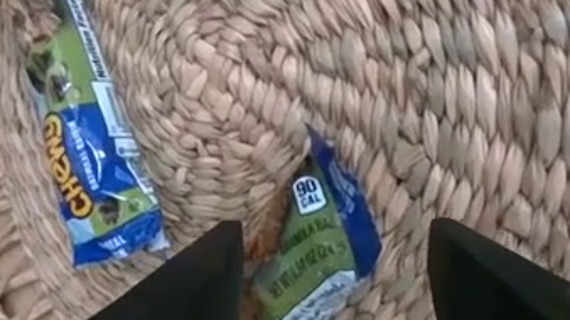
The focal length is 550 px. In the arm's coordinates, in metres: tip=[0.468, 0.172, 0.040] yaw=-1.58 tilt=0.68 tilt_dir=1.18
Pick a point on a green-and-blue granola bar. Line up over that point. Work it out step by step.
Green-and-blue granola bar: at (307, 265)
Where the gripper would land: (372, 225)
Gap right in the picture ≈ -0.014 m
Gap up in the picture ≈ -0.010 m
Picture right, in the arm's axes = (cos(yaw), sin(yaw)) = (cos(-1.58), sin(-1.58)) = (-0.009, -1.000)
Picture up, in the arm's axes = (-sin(yaw), cos(yaw)) = (1.000, -0.009)
Move = gap right · picture right + gap up · picture up = -0.014 · (-0.009, -1.000) + (-0.010) · (1.000, -0.009) = (-0.010, 0.014) m
New position = tip + move = (0.468, 0.172) + (-0.010, 0.014) = (0.458, 0.186) m
Length of the move = √((-0.010)² + 0.014²) = 0.017 m
Already lined up (within 0.02 m)? 0.017 < 0.02, so yes
